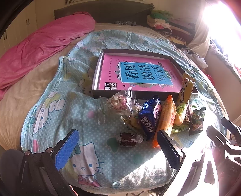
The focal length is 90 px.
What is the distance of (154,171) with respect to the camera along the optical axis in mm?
136

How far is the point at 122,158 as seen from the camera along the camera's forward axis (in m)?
0.15

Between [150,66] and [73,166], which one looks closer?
[73,166]

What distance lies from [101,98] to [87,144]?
0.10 m

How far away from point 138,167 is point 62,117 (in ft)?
0.61

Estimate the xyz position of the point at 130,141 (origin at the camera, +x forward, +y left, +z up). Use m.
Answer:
(0.145, -0.020, -0.063)

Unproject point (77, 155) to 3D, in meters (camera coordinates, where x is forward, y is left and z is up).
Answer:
(0.142, 0.077, -0.097)

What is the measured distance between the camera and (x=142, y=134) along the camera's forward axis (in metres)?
0.17

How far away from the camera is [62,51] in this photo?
425 mm

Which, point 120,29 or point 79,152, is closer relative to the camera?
point 79,152

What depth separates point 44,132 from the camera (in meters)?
0.15

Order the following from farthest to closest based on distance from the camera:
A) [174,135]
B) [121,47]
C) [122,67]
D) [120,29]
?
[120,29] → [121,47] → [122,67] → [174,135]

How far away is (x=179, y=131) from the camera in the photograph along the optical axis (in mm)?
174

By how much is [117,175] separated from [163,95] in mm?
197

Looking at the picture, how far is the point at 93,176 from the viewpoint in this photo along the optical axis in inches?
5.14

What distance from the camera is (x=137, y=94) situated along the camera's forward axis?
0.20 m

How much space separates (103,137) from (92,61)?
26.2 centimetres
